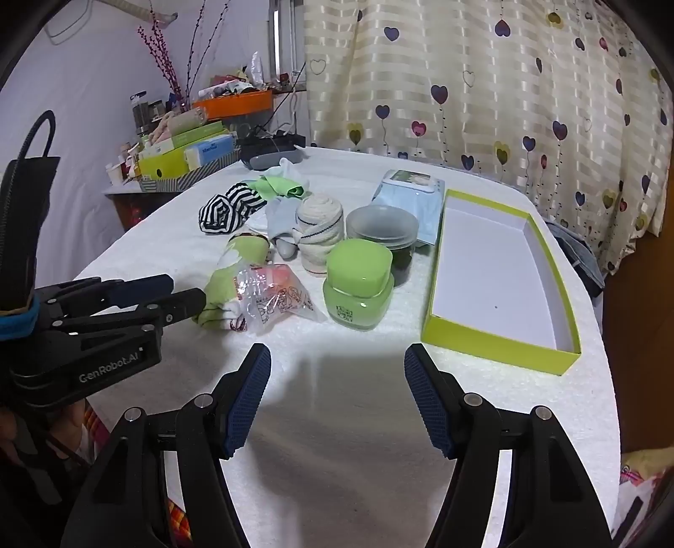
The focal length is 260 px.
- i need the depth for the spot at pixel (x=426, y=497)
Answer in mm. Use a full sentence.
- The distance from the camera to the spot at pixel (x=426, y=497) is 112 millimeters.
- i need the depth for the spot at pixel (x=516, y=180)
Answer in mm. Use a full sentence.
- The distance from the camera to the spot at pixel (x=516, y=180) is 631 millimeters.
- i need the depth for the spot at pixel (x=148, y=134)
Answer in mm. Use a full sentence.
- The distance from the camera to the spot at pixel (x=148, y=134) is 760 millimeters.
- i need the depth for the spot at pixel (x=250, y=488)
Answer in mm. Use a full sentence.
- The distance from the camera to the spot at pixel (x=250, y=488) is 119 millimeters.
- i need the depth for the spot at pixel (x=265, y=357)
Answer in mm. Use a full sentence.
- The distance from the camera to the spot at pixel (x=265, y=357) is 107 millimeters.
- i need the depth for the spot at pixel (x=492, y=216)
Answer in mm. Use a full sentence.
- The distance from the camera to the spot at pixel (x=492, y=216) is 353 millimeters.
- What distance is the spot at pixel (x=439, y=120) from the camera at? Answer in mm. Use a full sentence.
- By my estimate, the spot at pixel (x=439, y=120) is 643 millimeters from the camera.
